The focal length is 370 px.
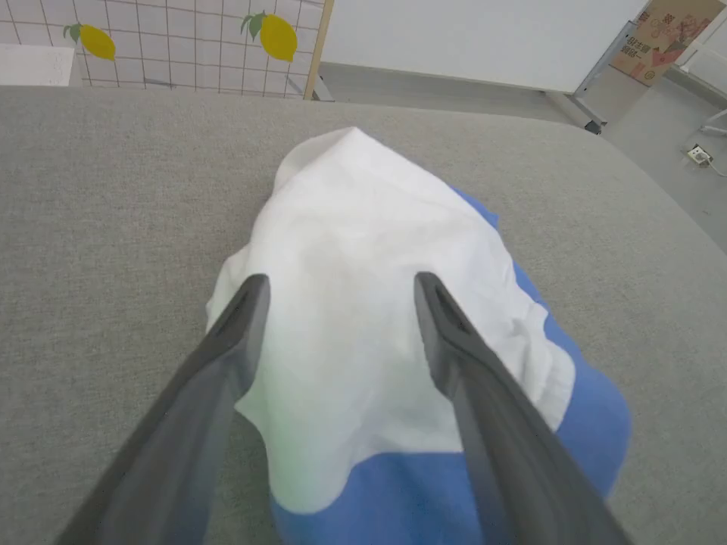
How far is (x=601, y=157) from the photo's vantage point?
486mm

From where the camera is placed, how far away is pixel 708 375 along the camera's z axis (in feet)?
0.967

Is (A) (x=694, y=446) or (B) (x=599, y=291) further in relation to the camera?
(B) (x=599, y=291)

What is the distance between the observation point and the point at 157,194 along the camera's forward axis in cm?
20.5

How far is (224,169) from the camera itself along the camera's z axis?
0.237m

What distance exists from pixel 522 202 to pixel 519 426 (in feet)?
1.003

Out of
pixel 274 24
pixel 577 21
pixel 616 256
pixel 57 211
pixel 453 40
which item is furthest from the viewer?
pixel 577 21

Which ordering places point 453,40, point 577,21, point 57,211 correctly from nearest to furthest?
point 57,211 → point 453,40 → point 577,21

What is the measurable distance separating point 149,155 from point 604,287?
1.140 feet

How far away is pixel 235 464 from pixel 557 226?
31.0 centimetres

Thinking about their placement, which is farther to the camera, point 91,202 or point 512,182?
point 512,182

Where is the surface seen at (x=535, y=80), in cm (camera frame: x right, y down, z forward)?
(61.1, -68.6, 133.7)

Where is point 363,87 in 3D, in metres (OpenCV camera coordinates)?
(-0.003, -0.568, 1.113)

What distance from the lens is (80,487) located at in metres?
0.124

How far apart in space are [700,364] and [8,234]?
0.463 metres

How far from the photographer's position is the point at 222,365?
2.99 inches

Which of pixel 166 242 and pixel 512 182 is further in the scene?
pixel 512 182

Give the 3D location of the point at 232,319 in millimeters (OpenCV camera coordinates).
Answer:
(-32, 11, 87)

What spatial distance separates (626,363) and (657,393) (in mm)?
28

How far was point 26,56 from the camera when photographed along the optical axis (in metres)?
0.543

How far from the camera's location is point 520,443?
64 millimetres

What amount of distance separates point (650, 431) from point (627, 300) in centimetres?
10.5

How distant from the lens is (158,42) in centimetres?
64.3
